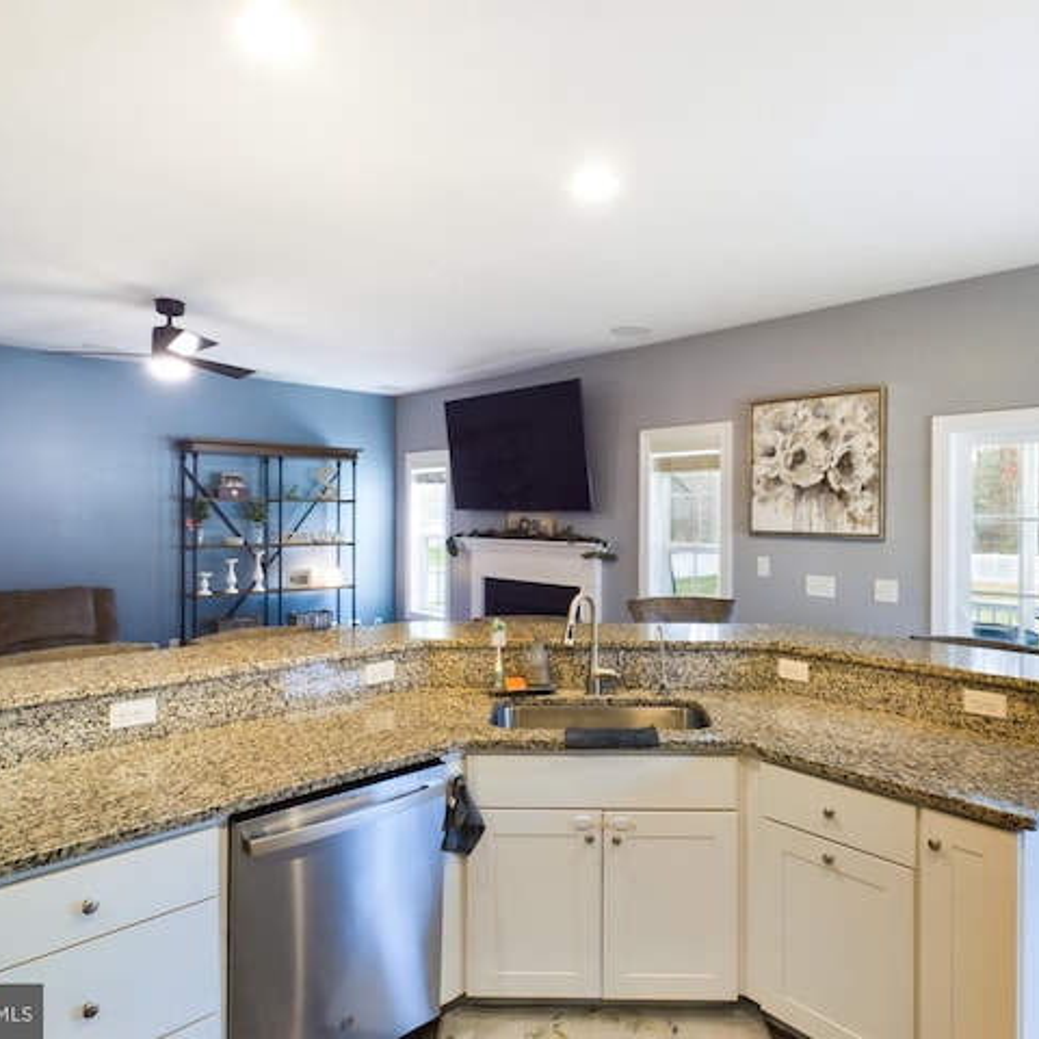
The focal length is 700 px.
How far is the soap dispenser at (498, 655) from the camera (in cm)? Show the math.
Edge pixels: (498, 618), (498, 692)
True size: about 26.4 cm
Apparent size = 692 - 618 = 74 px
Distance from the camera = focal length * true size / apparent size = 700 * 26.4 / 74 = 249.7 cm
